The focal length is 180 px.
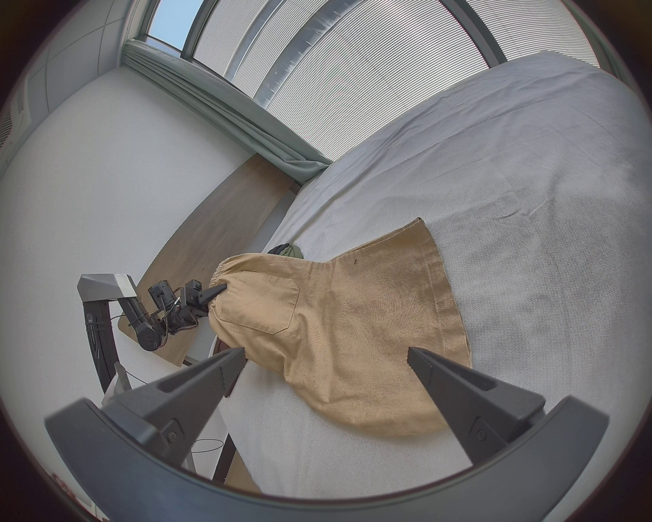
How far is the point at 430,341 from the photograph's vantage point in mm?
152

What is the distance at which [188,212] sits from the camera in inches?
33.81

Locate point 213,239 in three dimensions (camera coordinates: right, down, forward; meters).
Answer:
(-0.649, -0.129, 0.907)

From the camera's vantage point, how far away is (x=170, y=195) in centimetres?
80.4

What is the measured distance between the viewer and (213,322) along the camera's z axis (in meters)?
0.272

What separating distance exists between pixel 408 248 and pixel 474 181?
0.515 feet

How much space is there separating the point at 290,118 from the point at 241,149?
461 mm

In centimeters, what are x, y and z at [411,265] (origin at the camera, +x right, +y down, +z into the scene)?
(11.2, 0.5, 21.6)

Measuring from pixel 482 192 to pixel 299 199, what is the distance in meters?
1.068

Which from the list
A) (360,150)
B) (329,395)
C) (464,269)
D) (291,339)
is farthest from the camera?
(360,150)

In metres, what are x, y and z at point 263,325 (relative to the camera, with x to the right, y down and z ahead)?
(-0.102, 0.104, 0.270)

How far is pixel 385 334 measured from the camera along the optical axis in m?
0.199

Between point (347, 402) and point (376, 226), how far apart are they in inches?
11.64

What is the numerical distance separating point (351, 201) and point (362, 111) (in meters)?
0.867

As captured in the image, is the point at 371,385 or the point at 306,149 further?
the point at 306,149

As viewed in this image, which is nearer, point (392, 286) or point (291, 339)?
point (392, 286)

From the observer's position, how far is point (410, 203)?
29.7 centimetres

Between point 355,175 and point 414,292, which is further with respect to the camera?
point 355,175

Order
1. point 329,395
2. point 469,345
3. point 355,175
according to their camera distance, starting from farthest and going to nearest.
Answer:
point 355,175, point 329,395, point 469,345

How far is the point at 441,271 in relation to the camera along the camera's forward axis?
0.180 m

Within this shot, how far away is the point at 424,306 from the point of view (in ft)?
0.589

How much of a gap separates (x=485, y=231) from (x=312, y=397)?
0.301 meters

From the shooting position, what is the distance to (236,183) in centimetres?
107.0
